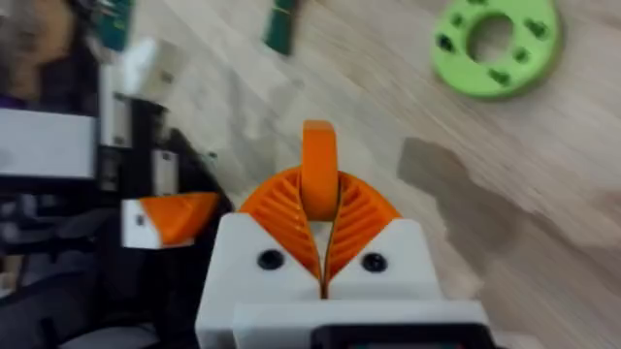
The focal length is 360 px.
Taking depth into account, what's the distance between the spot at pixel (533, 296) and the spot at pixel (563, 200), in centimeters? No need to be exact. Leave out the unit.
8
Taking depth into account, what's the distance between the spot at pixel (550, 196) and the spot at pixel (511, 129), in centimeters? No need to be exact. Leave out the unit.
6
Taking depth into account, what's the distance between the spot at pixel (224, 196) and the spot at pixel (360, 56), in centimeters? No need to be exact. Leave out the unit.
27
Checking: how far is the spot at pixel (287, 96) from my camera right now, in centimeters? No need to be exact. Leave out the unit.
43
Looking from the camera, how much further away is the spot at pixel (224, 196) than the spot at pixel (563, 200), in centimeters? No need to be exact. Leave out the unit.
24
